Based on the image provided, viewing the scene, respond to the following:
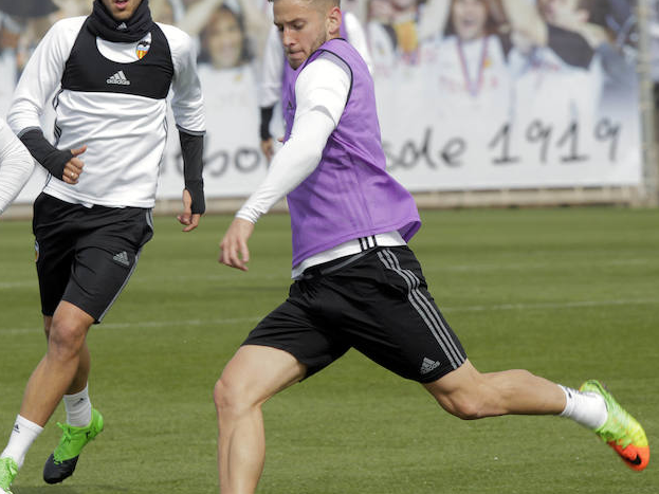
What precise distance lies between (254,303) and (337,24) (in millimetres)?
17534

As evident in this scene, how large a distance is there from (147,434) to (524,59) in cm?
5620

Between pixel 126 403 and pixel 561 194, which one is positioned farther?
pixel 561 194

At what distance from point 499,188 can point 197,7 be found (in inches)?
298

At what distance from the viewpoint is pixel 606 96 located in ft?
236

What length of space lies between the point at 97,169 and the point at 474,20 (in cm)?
5781

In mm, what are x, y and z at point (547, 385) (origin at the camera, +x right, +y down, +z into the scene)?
(807, 513, 12480)

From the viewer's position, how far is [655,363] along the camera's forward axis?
68.2 ft

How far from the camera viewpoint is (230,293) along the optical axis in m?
31.3

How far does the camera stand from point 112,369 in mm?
20972

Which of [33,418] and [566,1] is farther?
[566,1]

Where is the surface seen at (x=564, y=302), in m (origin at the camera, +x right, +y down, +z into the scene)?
(2.01, 0.47, 28.80)

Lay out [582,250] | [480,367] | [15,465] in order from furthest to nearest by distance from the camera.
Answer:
[582,250]
[480,367]
[15,465]

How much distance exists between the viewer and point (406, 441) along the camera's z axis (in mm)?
15607

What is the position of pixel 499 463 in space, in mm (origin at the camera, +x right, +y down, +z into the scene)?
(728, 927, 14412)

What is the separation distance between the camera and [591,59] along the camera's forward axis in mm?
71922

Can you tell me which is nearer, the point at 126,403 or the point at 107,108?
the point at 107,108

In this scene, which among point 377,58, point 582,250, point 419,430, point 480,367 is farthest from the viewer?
point 377,58

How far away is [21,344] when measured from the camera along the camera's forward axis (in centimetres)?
2374

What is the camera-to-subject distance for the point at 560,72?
235 feet

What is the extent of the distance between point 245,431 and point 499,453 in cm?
405

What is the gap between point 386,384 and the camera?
19364 mm

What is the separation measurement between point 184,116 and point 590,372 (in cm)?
497
